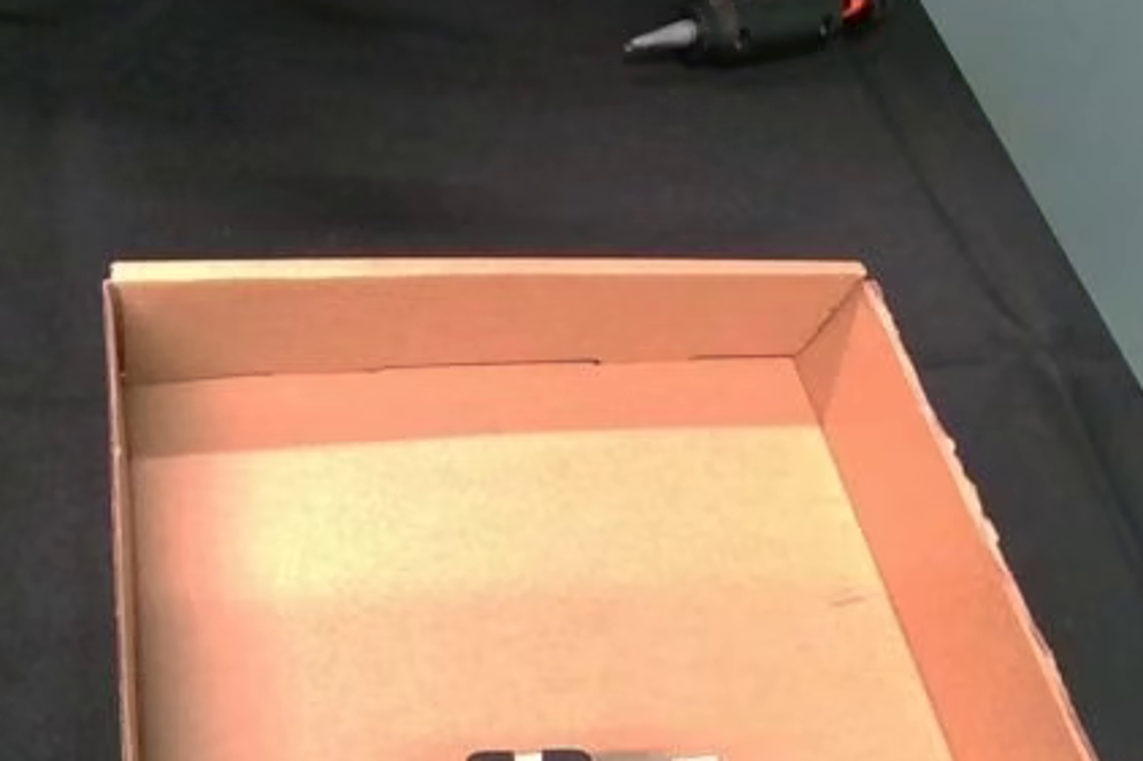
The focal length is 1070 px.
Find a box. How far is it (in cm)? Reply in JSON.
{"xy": [445, 507], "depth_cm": 27.0}
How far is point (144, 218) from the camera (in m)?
0.29
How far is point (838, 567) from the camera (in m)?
0.29
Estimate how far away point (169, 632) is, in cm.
23.8
